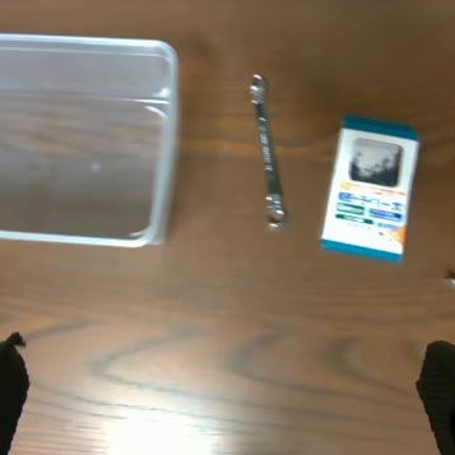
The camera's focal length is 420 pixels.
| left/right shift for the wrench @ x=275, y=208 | right by 5.6 cm |
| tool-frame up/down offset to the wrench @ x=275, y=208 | down by 9.3 cm |
